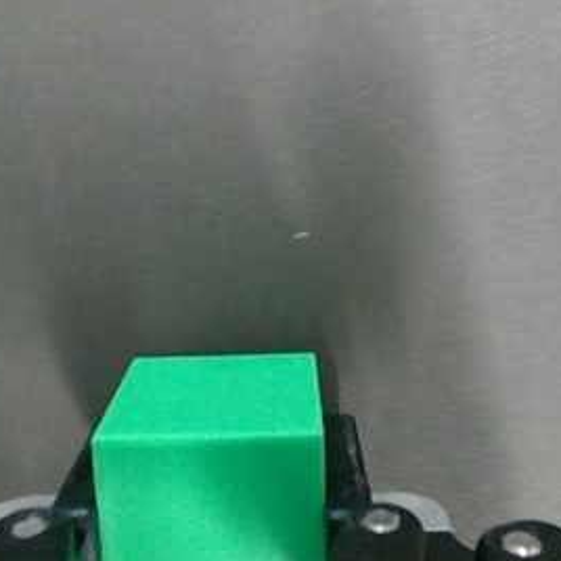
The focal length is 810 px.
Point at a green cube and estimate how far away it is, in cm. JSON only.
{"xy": [210, 442], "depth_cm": 12.0}
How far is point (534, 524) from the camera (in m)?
0.11
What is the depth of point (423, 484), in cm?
16.2
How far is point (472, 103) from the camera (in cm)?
15.0
